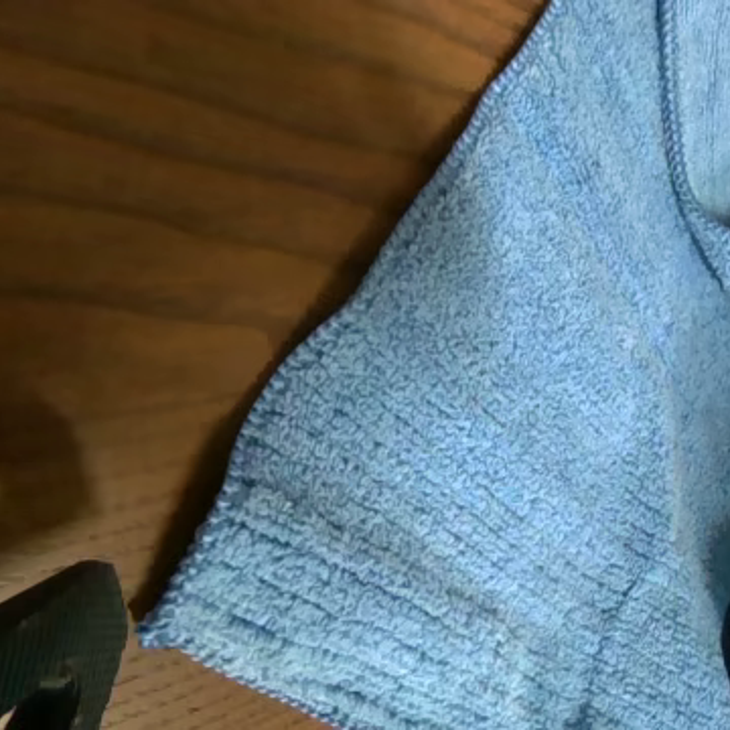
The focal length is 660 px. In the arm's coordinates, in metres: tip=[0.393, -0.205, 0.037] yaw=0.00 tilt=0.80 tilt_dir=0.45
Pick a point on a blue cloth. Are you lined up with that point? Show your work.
Blue cloth: pixel (582, 422)
Going straight down, the gripper lands at: (279, 526)
Gap right in the picture ≈ 0.092 m
Gap up in the picture ≈ 0.006 m
Picture right, in the arm's axes = (cos(yaw), sin(yaw)) = (cos(0.00), sin(0.00)) = (1.000, 0.000)
Picture up, in the arm's axes = (-sin(yaw), cos(yaw)) = (0.000, 1.000)
Move = gap right × picture right + gap up × picture up = 0.092 × (1.000, 0.000) + 0.006 × (0.000, 1.000) = (0.092, 0.006) m
Goal = tip + move = (0.393, -0.205) + (0.092, 0.006) = (0.485, -0.199) m
Length of the move = √(0.092² + 0.006²) = 0.092 m
Lined up (within 0.02 m)? 0.092 ≥ 0.02, so no
